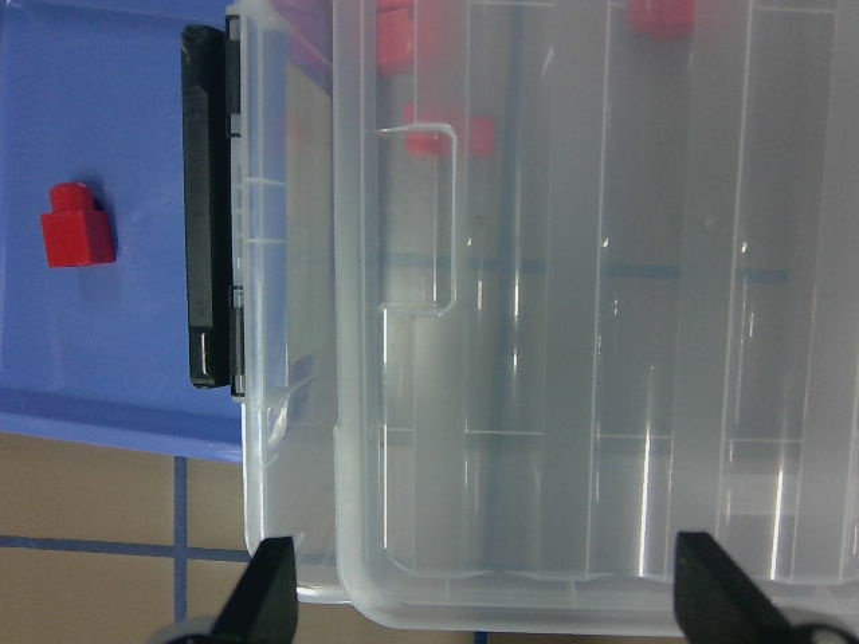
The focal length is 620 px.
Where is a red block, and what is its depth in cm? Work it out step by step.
Pixel: (75, 228)
Edge pixels: (69, 182), (82, 264)
Size in the image = sqrt((82 - 69)^2 + (264 - 182)^2) = 83 px
True size: about 5.9 cm
Depth = focal length * true size / size in the image = 620 * 5.9 / 83 = 44.1 cm
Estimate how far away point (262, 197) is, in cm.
28.4
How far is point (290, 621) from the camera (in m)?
0.14
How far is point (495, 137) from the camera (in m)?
0.43
